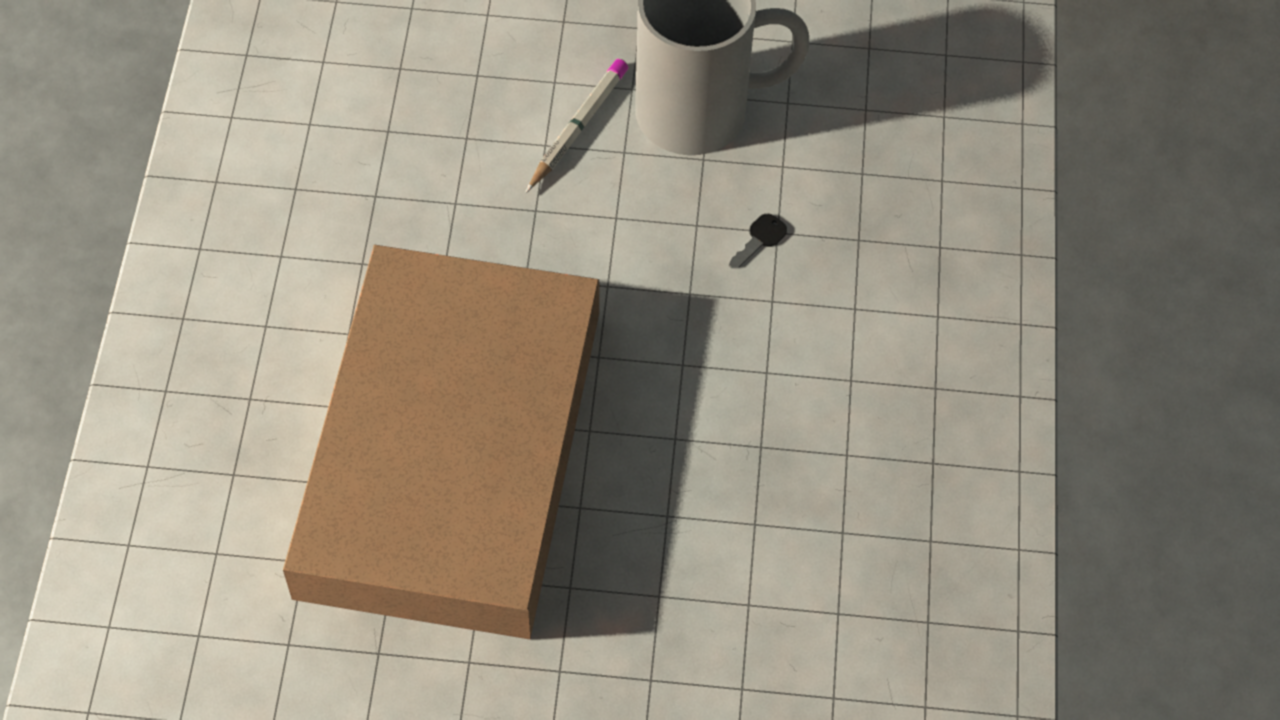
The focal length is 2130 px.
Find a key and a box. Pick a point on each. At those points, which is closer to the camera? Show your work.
Key: at (760, 237), depth ≈ 130.5 cm
Box: at (446, 443), depth ≈ 118.7 cm
Depths: 118.7 < 130.5
Answer: box
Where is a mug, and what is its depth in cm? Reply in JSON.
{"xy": [707, 79], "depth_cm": 127.3}
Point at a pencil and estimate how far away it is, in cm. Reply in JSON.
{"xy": [579, 121], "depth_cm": 133.9}
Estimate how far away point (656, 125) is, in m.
1.32
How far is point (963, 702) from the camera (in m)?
1.16
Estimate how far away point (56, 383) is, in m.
2.11
